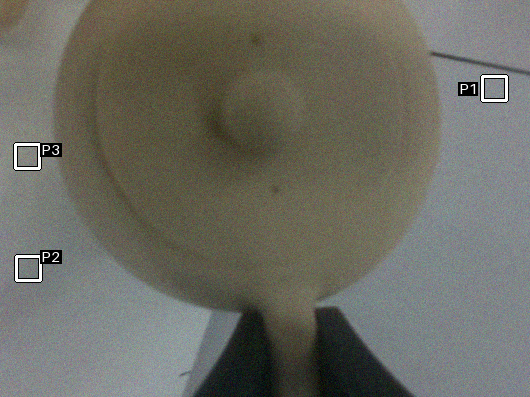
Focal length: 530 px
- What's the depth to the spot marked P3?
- It's 7.8 inches away.
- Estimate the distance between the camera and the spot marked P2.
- 8.5 inches.
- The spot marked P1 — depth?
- Approximately 11.1 inches.
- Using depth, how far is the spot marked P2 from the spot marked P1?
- About 9.6 inches.
